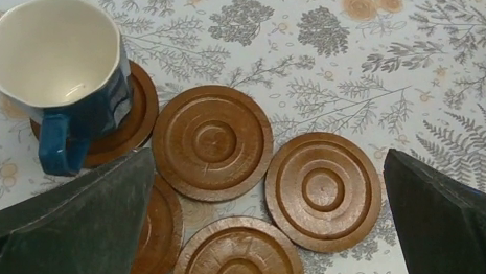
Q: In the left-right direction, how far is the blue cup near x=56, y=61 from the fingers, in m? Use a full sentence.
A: Laterally, the blue cup near x=56, y=61 lies away from the gripper tips by 0.161m to the left.
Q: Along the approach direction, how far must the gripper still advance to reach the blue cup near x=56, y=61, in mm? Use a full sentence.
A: The forward offset of the blue cup near x=56, y=61 from the gripper's fingertips along the approach axis is 140mm.
